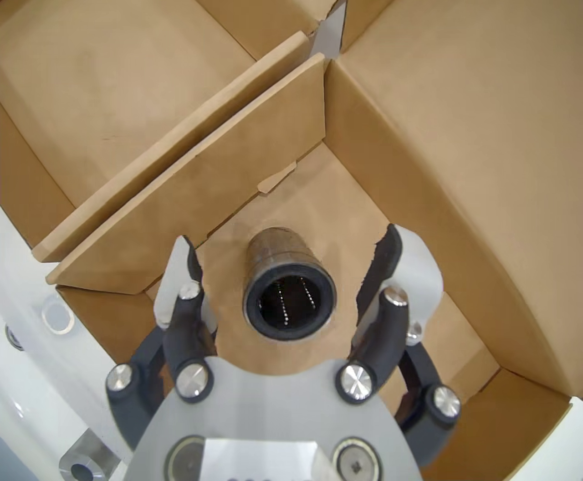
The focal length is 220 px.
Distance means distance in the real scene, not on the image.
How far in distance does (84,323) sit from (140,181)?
8.5 centimetres

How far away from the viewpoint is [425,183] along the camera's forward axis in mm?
126

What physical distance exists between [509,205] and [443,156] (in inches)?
1.78

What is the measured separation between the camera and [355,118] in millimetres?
137

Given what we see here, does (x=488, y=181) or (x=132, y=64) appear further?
(x=132, y=64)

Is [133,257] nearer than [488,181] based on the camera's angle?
No

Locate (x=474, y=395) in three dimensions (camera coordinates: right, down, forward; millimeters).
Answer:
(187, 161, 189)

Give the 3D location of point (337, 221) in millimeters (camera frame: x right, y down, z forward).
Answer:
(46, -8, 185)

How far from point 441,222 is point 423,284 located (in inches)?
3.11

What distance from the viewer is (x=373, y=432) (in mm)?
48

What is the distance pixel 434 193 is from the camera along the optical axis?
0.125 m

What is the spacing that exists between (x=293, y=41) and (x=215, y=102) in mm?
59

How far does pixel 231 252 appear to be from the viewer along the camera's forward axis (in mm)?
182

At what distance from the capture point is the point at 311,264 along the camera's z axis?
0.102 metres

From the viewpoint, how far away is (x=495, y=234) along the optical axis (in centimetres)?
11.6

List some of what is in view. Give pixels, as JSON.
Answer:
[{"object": "metal tube", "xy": [288, 292]}]

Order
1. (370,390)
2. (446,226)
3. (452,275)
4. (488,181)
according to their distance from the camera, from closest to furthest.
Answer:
(370,390) → (488,181) → (446,226) → (452,275)

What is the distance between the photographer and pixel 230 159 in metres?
0.134
